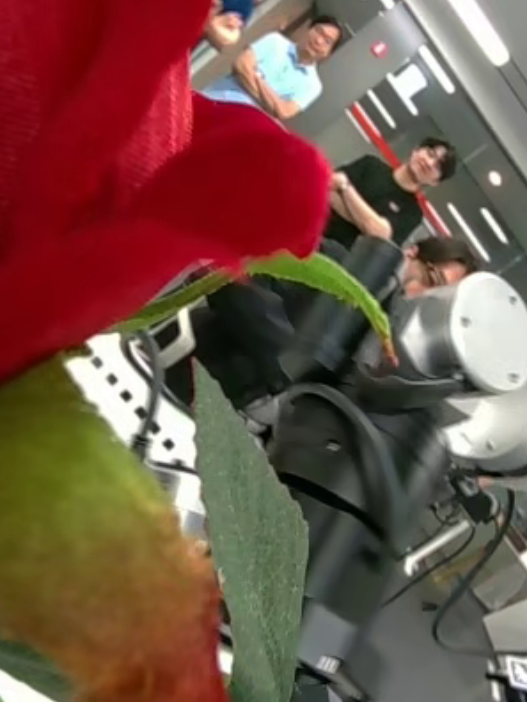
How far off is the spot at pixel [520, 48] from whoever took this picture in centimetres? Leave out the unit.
441
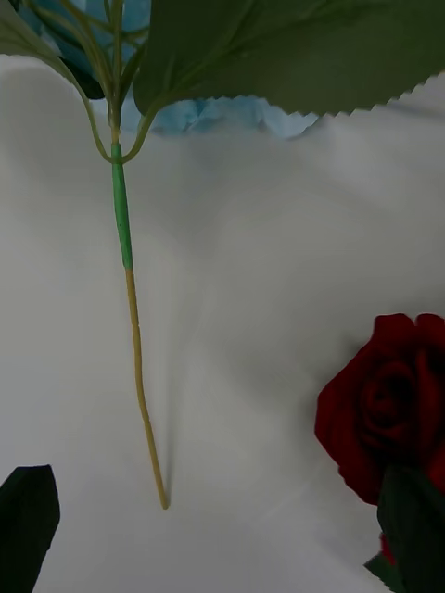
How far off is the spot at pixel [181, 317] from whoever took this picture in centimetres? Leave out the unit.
19
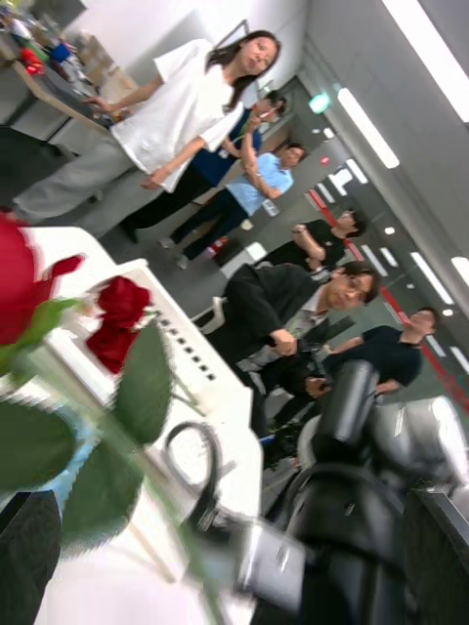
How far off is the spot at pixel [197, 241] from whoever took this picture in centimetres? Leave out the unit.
437
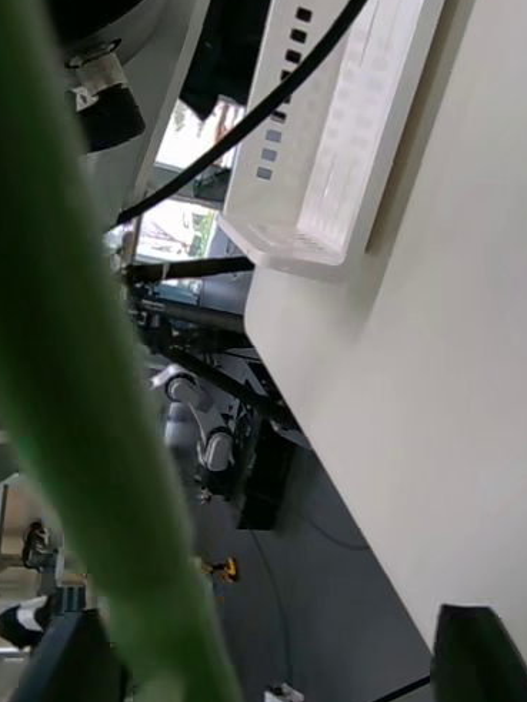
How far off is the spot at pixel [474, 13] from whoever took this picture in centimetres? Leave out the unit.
48
